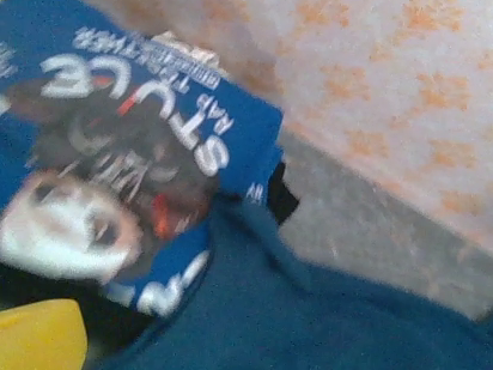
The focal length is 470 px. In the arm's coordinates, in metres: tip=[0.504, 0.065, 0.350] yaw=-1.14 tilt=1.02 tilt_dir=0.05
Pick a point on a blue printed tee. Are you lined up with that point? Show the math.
Blue printed tee: pixel (88, 149)
Spot straight below the gripper: (96, 353)
Offset right in the image ≈ -0.035 m
Offset up in the image ≈ 0.130 m
Image right, in the arm's axes = (cos(yaw), sin(yaw)) = (cos(-1.14), sin(-1.14)) = (0.418, -0.909)
Image up, in the arm's axes = (-sin(yaw), cos(yaw)) = (0.909, 0.418)
Move = offset right × image right + offset up × image up = -0.035 × (0.418, -0.909) + 0.130 × (0.909, 0.418) = (0.104, 0.086) m
Target = tip + move = (0.504, 0.065) + (0.104, 0.086) = (0.608, 0.151) m
Length of the move = √(0.104² + 0.086²) = 0.135 m
Lined up (within 0.02 m)? 0.135 ≥ 0.02, so no
